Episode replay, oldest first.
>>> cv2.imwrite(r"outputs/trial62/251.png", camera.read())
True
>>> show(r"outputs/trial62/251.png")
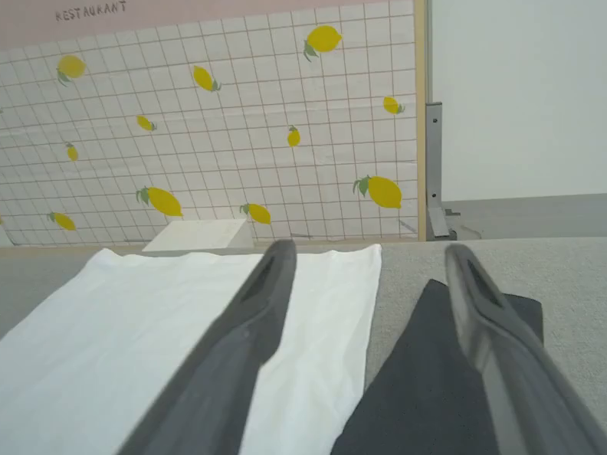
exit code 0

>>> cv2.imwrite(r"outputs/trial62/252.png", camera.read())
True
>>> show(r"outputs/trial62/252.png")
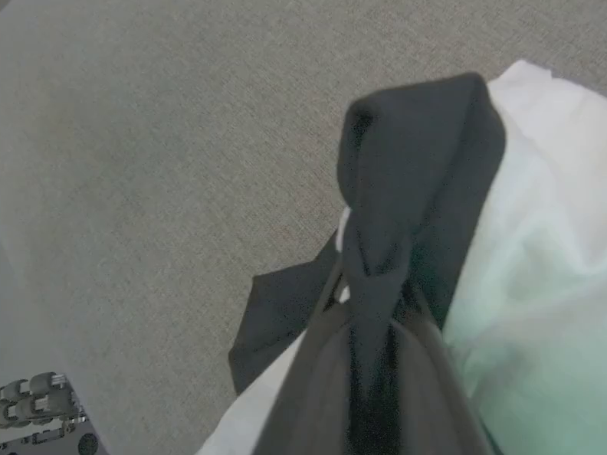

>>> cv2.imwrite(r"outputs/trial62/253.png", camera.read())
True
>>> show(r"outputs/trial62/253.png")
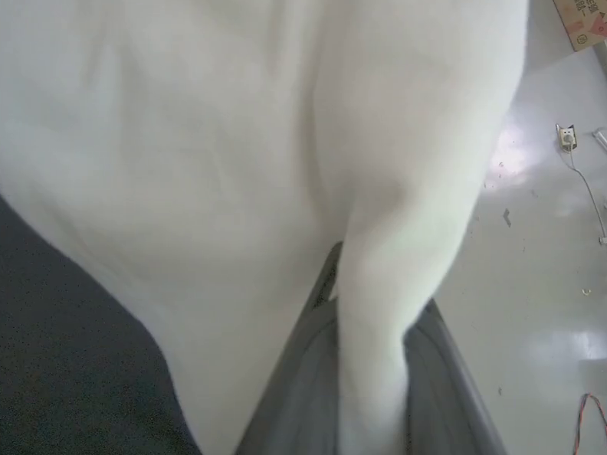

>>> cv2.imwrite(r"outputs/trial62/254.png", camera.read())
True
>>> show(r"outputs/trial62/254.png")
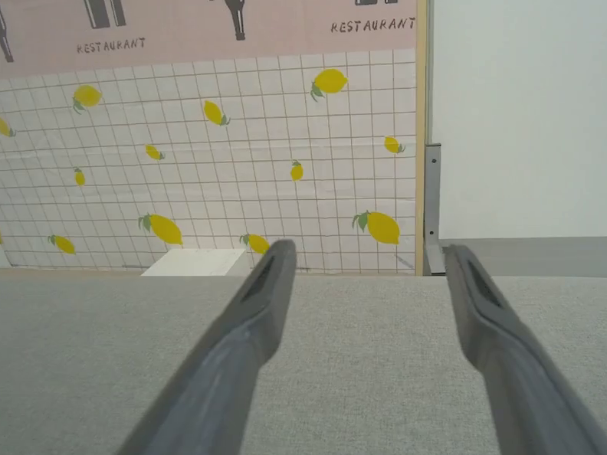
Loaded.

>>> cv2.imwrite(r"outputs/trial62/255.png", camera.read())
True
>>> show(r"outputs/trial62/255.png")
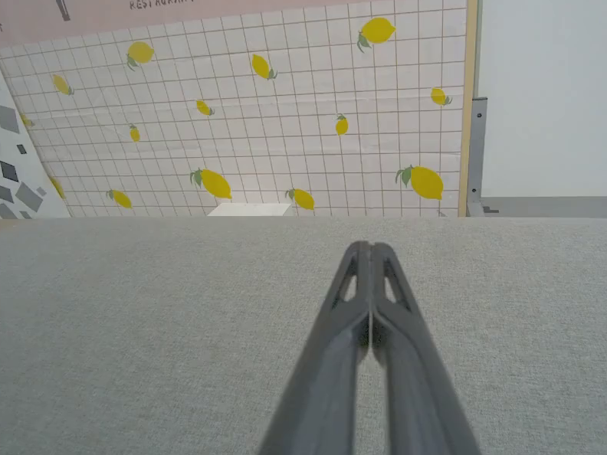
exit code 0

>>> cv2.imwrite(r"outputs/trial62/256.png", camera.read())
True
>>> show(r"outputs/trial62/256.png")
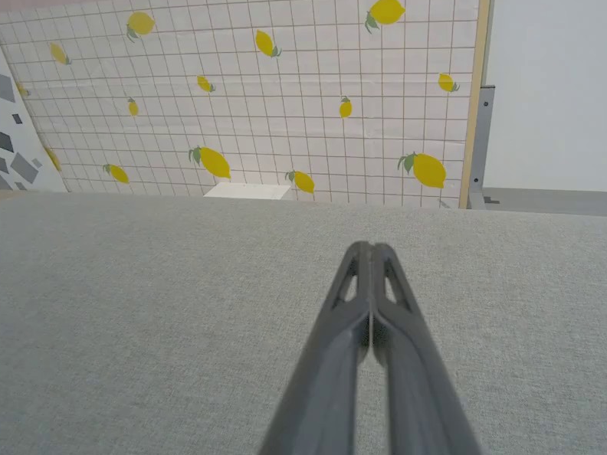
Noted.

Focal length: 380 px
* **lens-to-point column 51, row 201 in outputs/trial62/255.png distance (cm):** 136
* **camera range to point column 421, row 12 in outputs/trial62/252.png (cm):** 17
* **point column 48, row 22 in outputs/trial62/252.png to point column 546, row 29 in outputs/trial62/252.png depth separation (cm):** 13
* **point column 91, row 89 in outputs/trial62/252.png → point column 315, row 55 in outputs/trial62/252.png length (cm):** 14
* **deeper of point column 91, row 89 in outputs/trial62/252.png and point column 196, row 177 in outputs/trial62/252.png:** point column 91, row 89 in outputs/trial62/252.png
